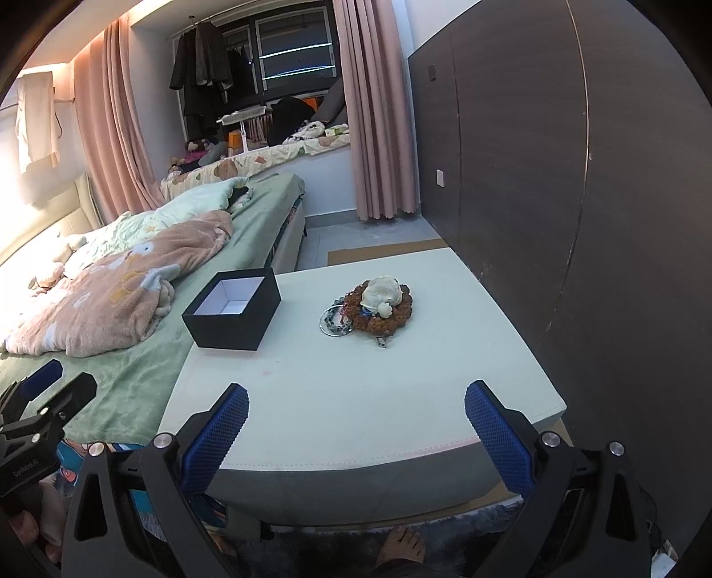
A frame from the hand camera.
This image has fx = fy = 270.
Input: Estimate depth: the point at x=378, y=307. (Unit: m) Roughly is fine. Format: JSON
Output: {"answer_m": 0.3}
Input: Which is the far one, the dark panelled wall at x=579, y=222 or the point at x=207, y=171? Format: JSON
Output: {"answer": "point at x=207, y=171"}
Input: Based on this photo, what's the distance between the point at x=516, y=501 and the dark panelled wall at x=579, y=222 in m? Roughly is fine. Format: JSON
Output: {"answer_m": 0.7}
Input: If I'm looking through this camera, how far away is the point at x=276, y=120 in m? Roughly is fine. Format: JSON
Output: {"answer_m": 1.7}
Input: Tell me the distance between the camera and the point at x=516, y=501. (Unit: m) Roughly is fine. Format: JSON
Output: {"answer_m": 0.4}
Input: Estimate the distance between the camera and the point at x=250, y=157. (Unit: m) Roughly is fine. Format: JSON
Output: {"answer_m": 1.6}
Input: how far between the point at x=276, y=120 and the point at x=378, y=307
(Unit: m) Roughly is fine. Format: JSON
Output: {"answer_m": 2.1}
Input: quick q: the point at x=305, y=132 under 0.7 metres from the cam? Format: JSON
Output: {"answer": false}
